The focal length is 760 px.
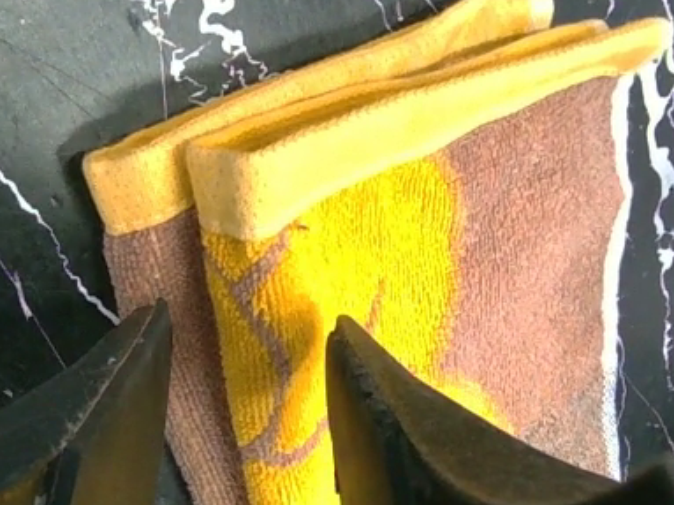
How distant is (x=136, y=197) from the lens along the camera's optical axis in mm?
138

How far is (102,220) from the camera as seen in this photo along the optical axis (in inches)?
5.62

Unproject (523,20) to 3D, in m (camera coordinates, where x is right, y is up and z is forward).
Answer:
(0.045, 0.057, 0.192)

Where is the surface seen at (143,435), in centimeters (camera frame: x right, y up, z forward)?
(-3.4, -3.2, 13.2)

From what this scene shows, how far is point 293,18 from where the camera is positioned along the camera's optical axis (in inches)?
6.31

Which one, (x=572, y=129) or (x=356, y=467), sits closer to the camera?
(x=356, y=467)

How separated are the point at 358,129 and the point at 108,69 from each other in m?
0.048

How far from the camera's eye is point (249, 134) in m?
0.141

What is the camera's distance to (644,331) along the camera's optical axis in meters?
0.284

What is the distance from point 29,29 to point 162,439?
0.084m

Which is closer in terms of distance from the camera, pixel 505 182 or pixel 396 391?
pixel 396 391

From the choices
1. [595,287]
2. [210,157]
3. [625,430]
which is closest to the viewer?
[210,157]

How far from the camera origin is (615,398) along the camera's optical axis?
0.935ft

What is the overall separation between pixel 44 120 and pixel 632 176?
189 mm

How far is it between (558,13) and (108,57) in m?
0.128

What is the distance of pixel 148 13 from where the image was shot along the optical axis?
0.461ft

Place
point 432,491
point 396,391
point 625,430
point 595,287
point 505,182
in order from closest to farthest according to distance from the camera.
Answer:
1. point 432,491
2. point 396,391
3. point 505,182
4. point 595,287
5. point 625,430

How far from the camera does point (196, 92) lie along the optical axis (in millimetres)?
151

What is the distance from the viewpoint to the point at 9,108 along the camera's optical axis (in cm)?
12.9

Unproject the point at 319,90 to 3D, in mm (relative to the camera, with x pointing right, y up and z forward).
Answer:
(-4, 33, 157)

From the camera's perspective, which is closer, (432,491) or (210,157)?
(432,491)

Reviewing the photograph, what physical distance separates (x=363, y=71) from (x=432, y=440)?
0.098 metres
